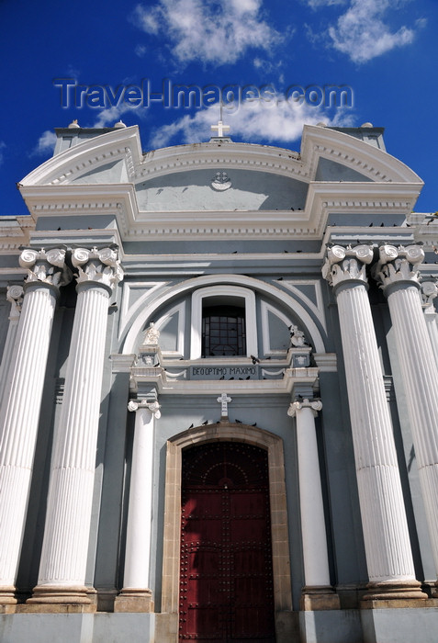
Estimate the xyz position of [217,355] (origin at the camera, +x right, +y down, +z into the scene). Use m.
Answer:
(-0.04, 0.78, 13.20)

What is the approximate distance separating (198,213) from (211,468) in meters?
5.89

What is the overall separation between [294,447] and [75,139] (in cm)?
926

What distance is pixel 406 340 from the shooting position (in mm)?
11570

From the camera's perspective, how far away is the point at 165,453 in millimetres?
11766

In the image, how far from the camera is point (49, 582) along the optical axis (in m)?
9.45

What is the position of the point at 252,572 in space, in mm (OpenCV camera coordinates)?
(651, 4814, 11102)

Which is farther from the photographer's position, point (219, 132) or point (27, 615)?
point (219, 132)

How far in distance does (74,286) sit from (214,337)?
3414mm

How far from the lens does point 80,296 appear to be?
12.1m

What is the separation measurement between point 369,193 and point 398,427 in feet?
17.1

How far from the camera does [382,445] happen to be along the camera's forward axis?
34.2 feet

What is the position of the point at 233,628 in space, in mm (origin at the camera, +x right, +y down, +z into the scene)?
(271, 5668, 10688)

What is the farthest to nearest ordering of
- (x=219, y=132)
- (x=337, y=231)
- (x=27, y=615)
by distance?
(x=219, y=132) > (x=337, y=231) > (x=27, y=615)

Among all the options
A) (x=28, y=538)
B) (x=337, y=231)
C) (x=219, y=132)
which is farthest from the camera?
(x=219, y=132)

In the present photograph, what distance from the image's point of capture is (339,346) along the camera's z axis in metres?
12.5

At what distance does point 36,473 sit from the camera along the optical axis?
11.3 meters

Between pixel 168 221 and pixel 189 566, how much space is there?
24.9 ft

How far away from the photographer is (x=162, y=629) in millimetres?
10242

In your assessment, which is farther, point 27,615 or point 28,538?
point 28,538

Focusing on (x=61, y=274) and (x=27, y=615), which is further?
(x=61, y=274)

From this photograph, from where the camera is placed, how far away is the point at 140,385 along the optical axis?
1184 centimetres

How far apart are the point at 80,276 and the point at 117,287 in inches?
46.6
